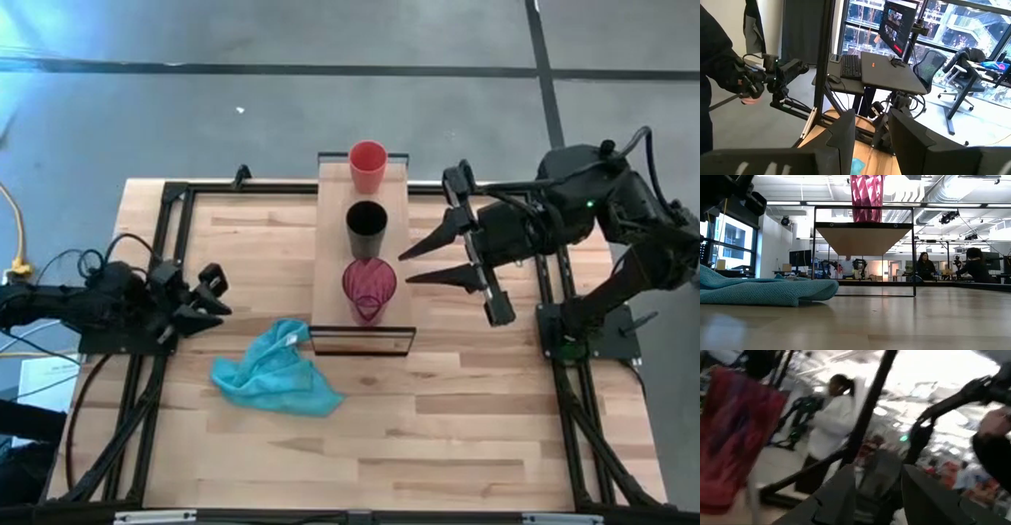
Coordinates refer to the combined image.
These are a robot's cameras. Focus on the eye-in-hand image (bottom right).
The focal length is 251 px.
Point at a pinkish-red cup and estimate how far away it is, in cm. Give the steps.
Pixel: (728, 439)
Opposite edges: (713, 513), (751, 378)
Apparent size = √((751 - 713)² + (513 - 378)²) = 140 px
True size ≈ 15.7 cm
Distance from the camera = focal length × true size / apparent size = 251 × 15.7 / 140 = 28.1 cm
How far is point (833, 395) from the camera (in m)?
2.689
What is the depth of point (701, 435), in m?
0.273
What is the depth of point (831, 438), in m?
2.522
